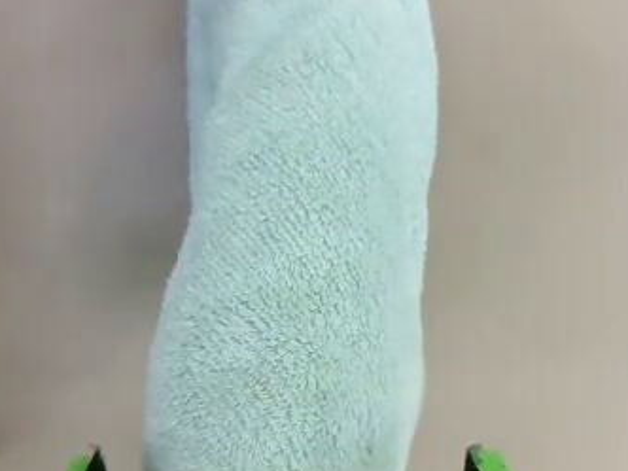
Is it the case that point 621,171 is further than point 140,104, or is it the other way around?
point 621,171

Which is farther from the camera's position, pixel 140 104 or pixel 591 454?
pixel 591 454

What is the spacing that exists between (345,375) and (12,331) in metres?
0.185

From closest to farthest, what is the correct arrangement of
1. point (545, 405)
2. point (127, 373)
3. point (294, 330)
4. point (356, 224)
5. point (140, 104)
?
point (294, 330) < point (356, 224) < point (140, 104) < point (127, 373) < point (545, 405)

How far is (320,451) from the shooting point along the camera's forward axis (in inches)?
4.94

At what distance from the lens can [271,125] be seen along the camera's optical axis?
0.166 meters

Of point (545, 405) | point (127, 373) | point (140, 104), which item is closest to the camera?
point (140, 104)

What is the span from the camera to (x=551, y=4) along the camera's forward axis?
257mm

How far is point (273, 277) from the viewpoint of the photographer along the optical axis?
0.472 feet

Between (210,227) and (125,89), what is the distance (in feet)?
0.390

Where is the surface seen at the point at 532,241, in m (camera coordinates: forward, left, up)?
(0.279, -0.092, -0.002)

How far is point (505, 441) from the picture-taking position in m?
0.300

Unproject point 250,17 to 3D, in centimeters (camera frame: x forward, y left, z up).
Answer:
(19.0, 1.8, 6.3)

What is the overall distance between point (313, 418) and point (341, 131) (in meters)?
0.074

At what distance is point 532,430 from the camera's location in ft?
0.986

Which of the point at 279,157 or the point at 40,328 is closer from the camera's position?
the point at 279,157

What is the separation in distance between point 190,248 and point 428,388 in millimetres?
168

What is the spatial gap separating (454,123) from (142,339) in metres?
0.152

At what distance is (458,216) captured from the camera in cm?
27.3

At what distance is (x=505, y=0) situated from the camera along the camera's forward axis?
0.255 meters

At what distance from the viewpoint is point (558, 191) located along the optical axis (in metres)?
0.275

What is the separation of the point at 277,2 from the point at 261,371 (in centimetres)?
11.1

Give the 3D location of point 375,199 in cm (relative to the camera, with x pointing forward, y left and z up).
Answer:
(16.5, -1.5, 0.9)
